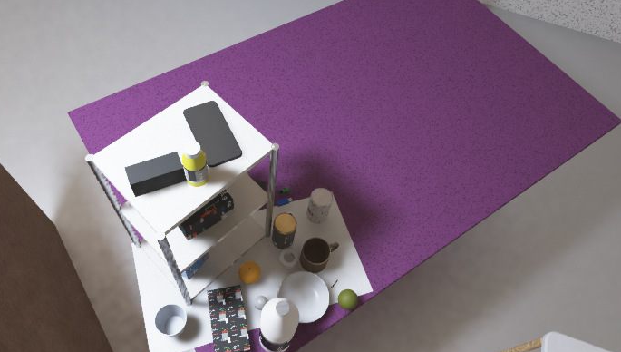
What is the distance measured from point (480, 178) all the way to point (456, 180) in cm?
8.6

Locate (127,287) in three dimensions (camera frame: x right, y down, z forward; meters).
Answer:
(-0.764, 0.463, 1.891)

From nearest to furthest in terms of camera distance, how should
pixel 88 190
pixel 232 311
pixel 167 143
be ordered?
pixel 167 143, pixel 232 311, pixel 88 190

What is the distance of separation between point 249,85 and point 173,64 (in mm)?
1037

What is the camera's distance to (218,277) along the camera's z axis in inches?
51.50

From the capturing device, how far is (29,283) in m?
1.13

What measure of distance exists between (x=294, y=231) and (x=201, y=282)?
0.30 meters

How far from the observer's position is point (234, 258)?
1.33 m

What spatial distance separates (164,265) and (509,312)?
151.0 cm

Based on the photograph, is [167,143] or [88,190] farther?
[88,190]

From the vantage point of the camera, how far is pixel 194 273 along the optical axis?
1288 mm

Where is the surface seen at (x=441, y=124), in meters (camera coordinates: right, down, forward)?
(0.476, -0.186, 1.690)

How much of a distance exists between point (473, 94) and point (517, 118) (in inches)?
7.03

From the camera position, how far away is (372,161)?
1.58m

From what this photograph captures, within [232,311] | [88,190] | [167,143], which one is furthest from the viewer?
[88,190]

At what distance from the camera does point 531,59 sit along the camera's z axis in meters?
1.92

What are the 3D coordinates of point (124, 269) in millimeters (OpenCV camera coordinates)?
(-790, 399, 1925)

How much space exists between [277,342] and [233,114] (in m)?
0.54

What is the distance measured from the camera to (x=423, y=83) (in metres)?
1.78

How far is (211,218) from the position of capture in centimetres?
108.7

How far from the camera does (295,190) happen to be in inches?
58.46

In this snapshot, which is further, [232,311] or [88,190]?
[88,190]
